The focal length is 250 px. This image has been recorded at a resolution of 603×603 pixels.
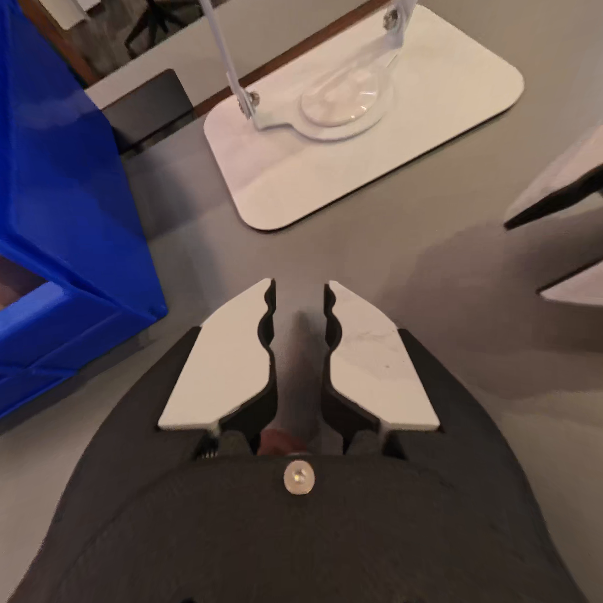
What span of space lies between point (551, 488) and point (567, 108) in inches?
9.02

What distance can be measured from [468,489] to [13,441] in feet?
0.926

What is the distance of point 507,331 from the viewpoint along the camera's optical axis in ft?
0.446

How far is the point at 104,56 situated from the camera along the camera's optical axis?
2089mm

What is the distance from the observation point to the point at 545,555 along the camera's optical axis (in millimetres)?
43

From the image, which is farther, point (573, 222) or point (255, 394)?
point (573, 222)

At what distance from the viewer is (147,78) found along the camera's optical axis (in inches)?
12.02

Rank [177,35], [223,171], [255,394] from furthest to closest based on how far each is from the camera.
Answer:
[177,35] > [223,171] > [255,394]

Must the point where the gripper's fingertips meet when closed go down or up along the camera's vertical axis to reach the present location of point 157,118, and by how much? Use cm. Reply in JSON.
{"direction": "up", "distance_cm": 18.7}

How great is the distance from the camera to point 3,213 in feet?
0.309

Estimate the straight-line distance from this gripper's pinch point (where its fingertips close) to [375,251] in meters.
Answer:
0.060

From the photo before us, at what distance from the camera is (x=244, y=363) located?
78mm

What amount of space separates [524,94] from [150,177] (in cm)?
31.2

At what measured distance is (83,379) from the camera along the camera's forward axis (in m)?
0.187

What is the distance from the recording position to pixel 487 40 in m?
0.203

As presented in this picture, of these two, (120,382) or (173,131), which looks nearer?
(120,382)

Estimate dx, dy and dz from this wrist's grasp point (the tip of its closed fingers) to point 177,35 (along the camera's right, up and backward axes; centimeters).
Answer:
(-15.8, 32.8, -17.9)

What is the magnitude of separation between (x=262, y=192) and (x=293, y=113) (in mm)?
78

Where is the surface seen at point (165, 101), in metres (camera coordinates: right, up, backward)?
(-0.151, 0.220, -0.279)

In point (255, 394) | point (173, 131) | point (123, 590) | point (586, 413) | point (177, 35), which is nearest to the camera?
point (123, 590)

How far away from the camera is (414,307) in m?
0.151

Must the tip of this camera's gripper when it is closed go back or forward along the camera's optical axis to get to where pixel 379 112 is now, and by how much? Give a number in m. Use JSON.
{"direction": "forward", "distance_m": 0.052}

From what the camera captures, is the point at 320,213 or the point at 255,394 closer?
the point at 255,394

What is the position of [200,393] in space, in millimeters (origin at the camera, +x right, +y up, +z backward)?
(-27, -25, -69)

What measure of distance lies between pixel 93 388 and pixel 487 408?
0.821 ft

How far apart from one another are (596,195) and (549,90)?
3.54 inches

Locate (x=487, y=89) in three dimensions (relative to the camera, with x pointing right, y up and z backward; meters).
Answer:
(0.135, 0.154, -0.184)
